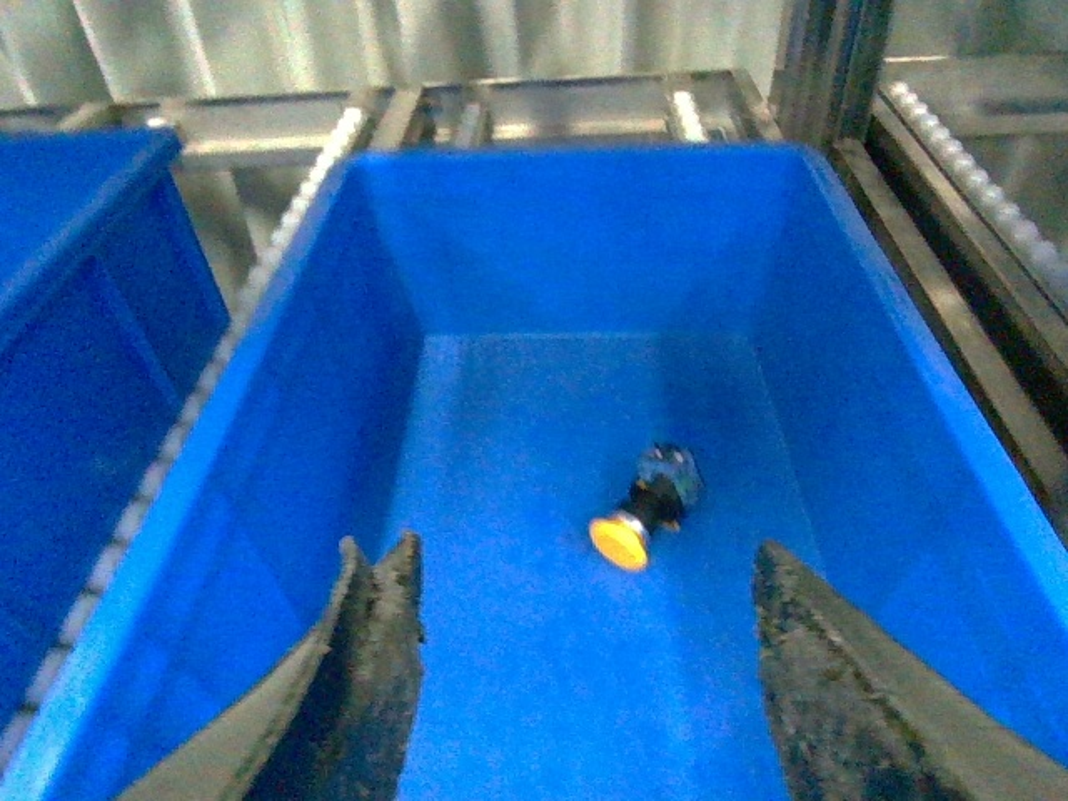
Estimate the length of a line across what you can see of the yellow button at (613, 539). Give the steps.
Real size ≈ 4.2 cm
Edges: (591, 522), (646, 563)
Apparent size = √((646 − 591)² + (563 − 522)²) = 69 px
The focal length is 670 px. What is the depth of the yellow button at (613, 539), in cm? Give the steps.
Distance = focal length × real size ÷ apparent size = 670 × 4.2 ÷ 69 = 40.8 cm
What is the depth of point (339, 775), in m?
0.071
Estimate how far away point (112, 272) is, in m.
0.467
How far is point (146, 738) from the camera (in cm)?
23.2
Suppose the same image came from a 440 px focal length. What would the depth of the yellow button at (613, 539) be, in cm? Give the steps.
Distance = focal length × real size ÷ apparent size = 440 × 4.2 ÷ 69 = 26.8 cm
